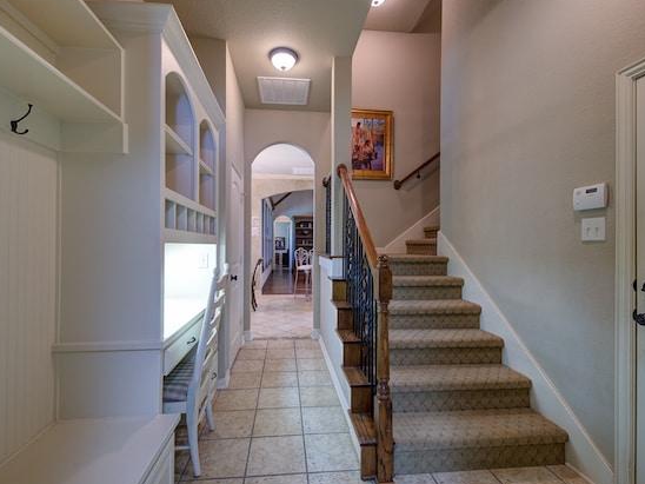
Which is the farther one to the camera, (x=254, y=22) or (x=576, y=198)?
(x=254, y=22)

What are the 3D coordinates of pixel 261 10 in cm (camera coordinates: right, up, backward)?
(-47, 178, -227)

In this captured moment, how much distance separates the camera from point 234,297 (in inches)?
125

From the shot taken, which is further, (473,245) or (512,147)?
(473,245)

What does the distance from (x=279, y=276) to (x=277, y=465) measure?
9810 mm

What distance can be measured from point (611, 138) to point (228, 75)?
2840 millimetres

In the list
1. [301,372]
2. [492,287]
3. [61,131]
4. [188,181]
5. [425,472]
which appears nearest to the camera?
[61,131]

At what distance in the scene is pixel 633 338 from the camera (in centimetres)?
145

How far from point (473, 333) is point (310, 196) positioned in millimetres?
11483

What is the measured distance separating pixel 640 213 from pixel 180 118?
8.49 feet

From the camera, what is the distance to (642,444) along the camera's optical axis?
143cm

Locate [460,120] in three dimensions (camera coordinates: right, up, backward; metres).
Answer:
(1.26, 1.11, -2.76)

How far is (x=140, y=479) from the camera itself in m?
1.06

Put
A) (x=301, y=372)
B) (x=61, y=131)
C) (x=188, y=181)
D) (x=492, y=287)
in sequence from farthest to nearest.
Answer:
(x=301, y=372) → (x=492, y=287) → (x=188, y=181) → (x=61, y=131)

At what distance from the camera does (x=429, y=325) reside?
2427 mm

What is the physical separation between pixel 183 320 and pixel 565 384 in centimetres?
232

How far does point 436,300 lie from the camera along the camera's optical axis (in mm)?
2634

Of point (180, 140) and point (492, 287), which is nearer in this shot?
point (180, 140)

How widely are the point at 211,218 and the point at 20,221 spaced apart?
1.41 m

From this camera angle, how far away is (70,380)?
1.38m

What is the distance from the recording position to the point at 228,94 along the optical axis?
2808 mm

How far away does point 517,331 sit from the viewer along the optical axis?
2.12m

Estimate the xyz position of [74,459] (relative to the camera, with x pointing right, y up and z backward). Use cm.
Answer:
(-97, -86, -112)
